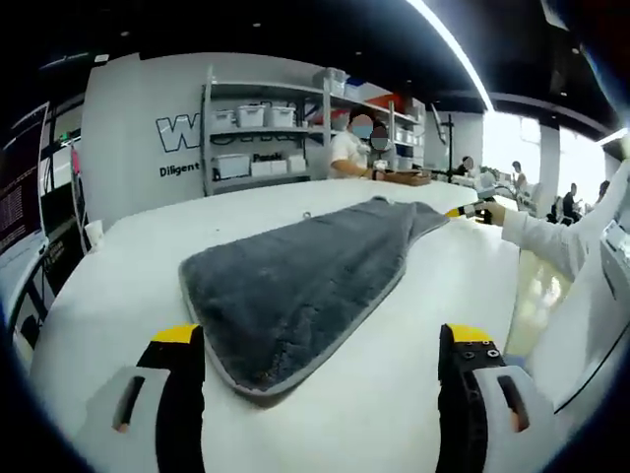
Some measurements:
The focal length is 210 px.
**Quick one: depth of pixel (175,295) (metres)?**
Approximately 0.250 m.

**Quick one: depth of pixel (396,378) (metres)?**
Approximately 0.148 m.

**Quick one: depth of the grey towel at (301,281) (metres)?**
Approximately 0.291 m.

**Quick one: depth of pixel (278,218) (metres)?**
Approximately 0.589 m.

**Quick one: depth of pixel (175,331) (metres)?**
Approximately 0.086 m.

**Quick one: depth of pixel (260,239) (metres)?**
Approximately 0.408 m.

